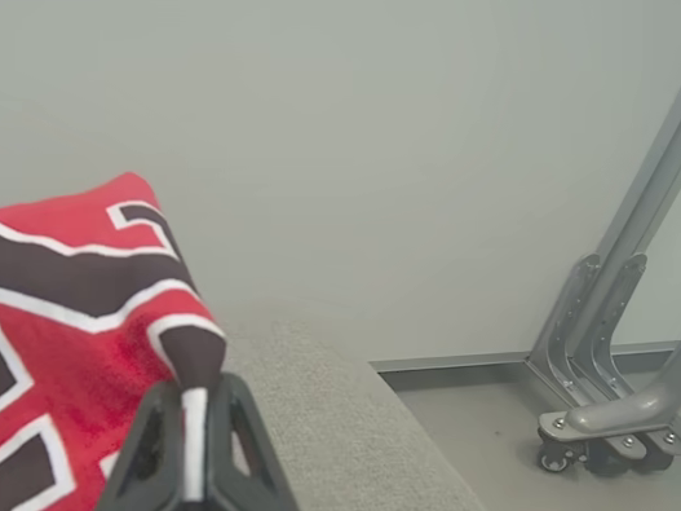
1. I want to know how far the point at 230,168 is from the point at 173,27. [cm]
Around 15.2 centimetres.
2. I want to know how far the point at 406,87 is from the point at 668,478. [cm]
Around 63.3 centimetres.
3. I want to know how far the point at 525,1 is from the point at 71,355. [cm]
Around 68.9 centimetres.
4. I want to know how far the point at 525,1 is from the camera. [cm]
Approximately 69.6 centimetres.
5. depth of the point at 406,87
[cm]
69.1 centimetres or so.
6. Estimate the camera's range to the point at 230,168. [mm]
I'd say 654 millimetres.
